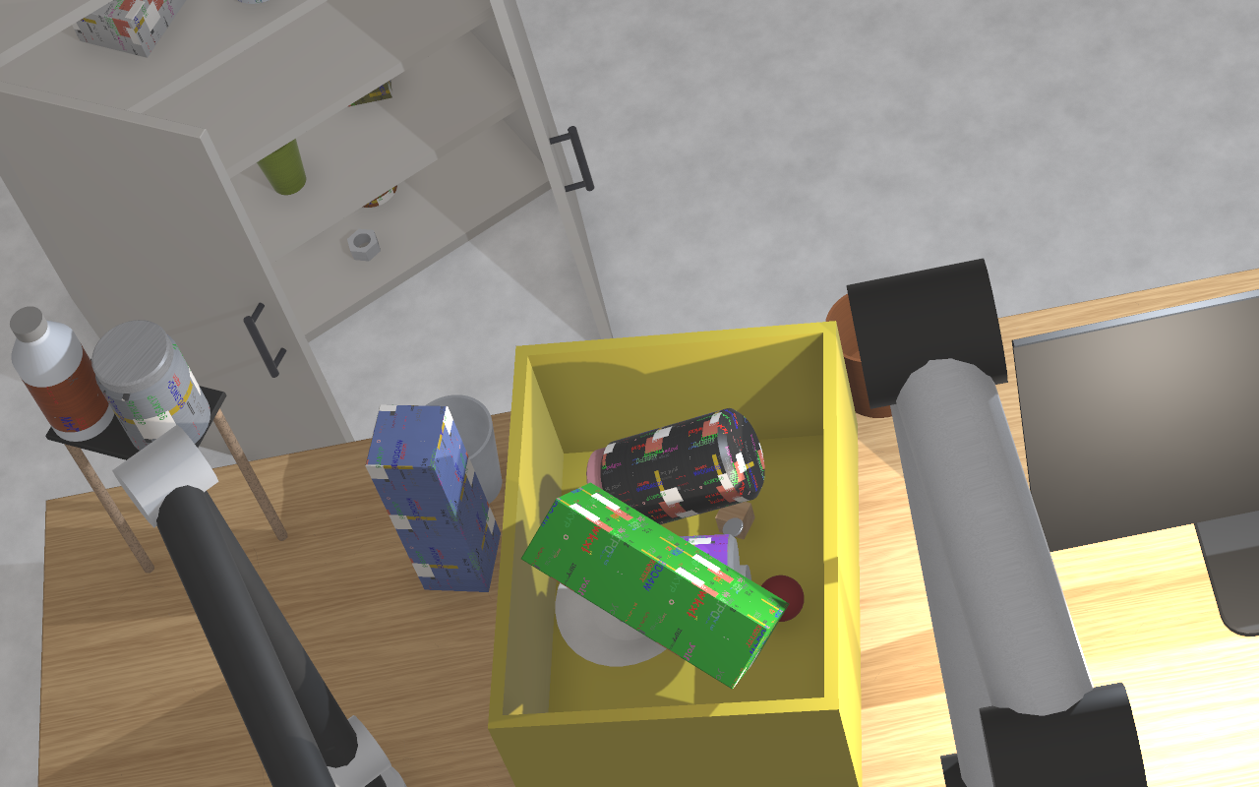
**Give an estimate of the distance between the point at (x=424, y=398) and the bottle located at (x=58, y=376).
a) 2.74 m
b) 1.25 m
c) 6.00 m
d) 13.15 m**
b)

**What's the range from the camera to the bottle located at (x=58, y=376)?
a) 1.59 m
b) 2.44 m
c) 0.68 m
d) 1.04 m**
b)

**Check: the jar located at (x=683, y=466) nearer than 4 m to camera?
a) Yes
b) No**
a)

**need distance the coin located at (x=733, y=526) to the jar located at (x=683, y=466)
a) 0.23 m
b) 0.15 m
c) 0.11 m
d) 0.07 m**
d)

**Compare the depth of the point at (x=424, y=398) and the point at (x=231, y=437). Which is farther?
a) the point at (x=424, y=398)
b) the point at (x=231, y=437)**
a)

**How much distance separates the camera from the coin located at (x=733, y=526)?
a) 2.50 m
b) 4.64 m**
a)

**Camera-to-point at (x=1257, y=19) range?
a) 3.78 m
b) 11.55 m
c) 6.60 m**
a)

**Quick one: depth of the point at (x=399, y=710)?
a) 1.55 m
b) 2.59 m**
b)

